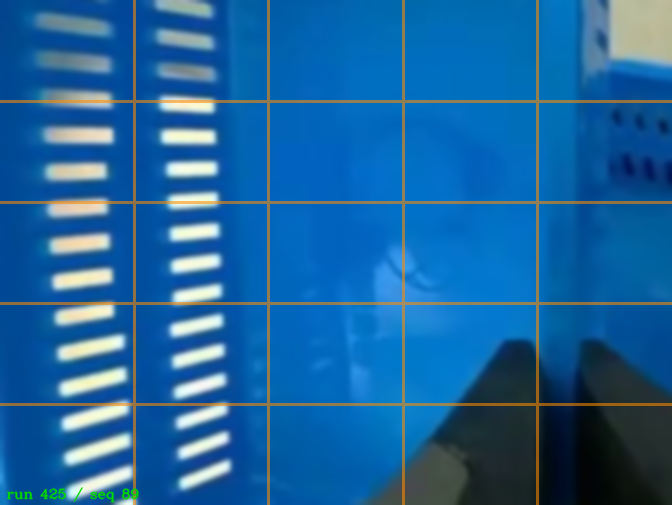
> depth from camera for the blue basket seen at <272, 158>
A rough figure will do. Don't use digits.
one hundred eighty-two millimetres
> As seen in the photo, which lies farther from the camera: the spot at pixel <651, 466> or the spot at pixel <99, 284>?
the spot at pixel <99, 284>
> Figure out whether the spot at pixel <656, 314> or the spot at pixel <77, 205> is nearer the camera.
the spot at pixel <77, 205>
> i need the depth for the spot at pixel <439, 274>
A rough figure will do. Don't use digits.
one hundred sixty-three millimetres
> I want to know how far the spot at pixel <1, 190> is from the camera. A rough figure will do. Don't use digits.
one hundred fifty-one millimetres
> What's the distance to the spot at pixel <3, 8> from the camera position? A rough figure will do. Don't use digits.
one hundred fifty millimetres
